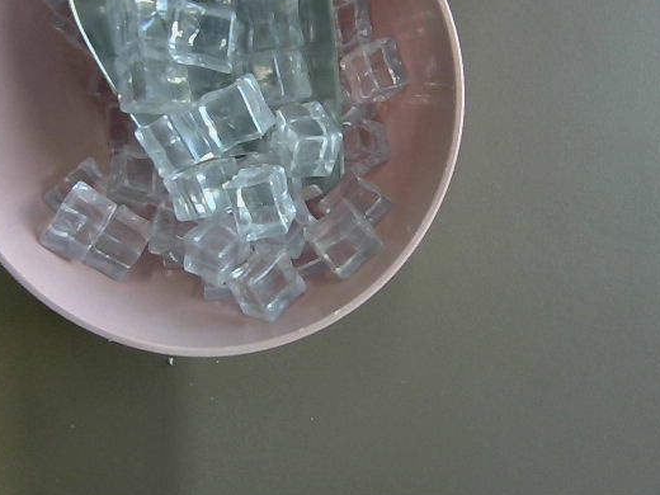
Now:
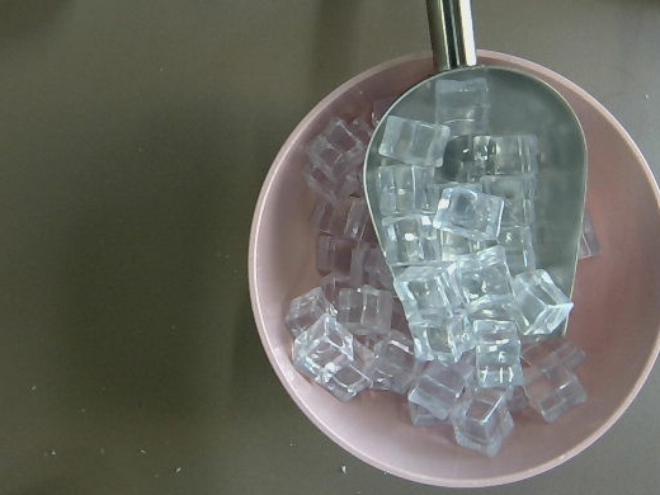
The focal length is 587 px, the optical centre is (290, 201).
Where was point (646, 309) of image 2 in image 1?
[441, 135]
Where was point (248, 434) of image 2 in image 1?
[60, 333]
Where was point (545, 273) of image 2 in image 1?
[319, 106]
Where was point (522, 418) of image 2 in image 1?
[321, 280]
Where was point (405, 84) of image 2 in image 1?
out of view
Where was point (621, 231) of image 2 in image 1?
[419, 51]
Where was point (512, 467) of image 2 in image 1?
[285, 329]
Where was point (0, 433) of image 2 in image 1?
out of view
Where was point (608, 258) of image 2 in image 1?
[414, 88]
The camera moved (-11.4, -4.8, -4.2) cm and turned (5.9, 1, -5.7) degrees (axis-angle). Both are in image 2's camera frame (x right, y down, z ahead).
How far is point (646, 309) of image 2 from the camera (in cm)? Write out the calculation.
In image 1: (441, 135)
Lens distortion: small
Without the rotation = (441, 135) rotated by (-5.9, -1, 5.7) degrees = (432, 210)
Parallax in x = 432 − 646 = -214 px
Pixels from centre = 432 − 290 = 142 px
Depth = (focal length × move right − pixels from centre × move ahead) / parallax = (587 × (-11.4) − 142 × (-4.2)) / (-214) = (-6691.8 − (-596.4)) / (-214) = -6095.4 / (-214) = 28.5 cm
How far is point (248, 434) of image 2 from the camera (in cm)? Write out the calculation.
In image 1: (60, 333)
Lens distortion: small
Without the rotation = (60, 333) rotated by (-5.9, -1, 5.7) degrees = (26, 374)
Parallax in x = 26 − 248 = -222 px
Pixels from centre = 26 − 290 = -264 px
Depth = (focal length × move right − pixels from centre × move ahead) / parallax = (587 × (-11.4) − (-264) × (-4.2)) / (-222) = (-6691.8 − 1108.8) / (-222) = -7800.6 / (-222) = 35.1 cm
